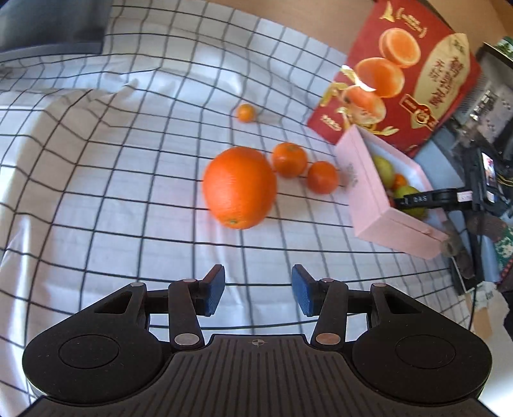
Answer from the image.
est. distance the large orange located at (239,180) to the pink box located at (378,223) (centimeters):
19.1
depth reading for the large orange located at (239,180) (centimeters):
19.7
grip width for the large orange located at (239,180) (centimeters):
6.7
